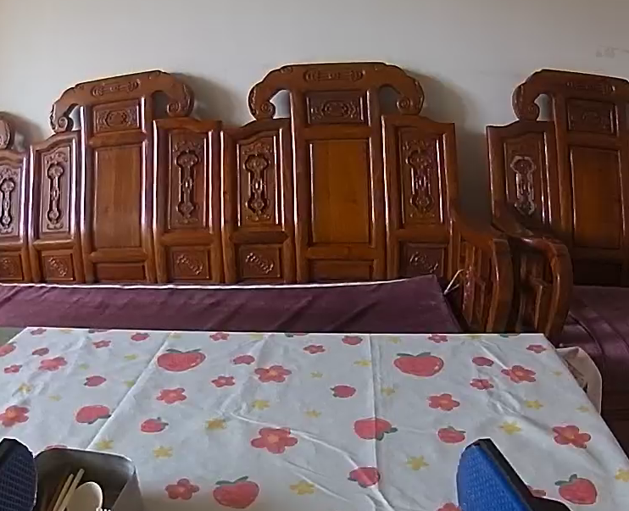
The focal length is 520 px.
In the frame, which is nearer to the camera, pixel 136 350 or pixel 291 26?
pixel 136 350

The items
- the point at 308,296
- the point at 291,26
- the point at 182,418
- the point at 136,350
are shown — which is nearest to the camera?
the point at 182,418

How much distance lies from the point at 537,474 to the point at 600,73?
142.3cm

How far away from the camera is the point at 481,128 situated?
1537 mm

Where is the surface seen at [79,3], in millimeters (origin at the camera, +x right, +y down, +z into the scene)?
(-780, -899, 1534)

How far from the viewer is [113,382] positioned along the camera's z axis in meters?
0.744

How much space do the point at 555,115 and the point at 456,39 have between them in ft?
1.240

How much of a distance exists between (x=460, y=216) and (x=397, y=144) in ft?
0.963

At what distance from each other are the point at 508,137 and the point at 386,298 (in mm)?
628

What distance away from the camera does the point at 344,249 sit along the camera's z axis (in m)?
1.533

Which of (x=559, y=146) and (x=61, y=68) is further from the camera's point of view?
(x=61, y=68)

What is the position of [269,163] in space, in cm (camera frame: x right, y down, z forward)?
(-13.0, -27.5, 155.2)

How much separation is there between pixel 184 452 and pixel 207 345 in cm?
30.9

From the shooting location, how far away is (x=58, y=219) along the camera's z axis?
162.2 cm

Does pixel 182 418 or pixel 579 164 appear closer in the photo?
pixel 182 418

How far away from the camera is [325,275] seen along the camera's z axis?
1541mm

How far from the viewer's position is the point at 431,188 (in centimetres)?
150.5

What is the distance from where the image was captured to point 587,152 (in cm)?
144.5

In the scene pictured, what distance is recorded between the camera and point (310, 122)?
1.531m

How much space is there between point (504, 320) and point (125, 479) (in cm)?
75.3

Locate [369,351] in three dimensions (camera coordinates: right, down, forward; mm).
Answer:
(91, 156, 847)

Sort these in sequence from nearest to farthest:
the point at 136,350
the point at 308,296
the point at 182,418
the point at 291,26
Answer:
the point at 182,418, the point at 136,350, the point at 308,296, the point at 291,26

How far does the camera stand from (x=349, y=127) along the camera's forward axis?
59.86 inches
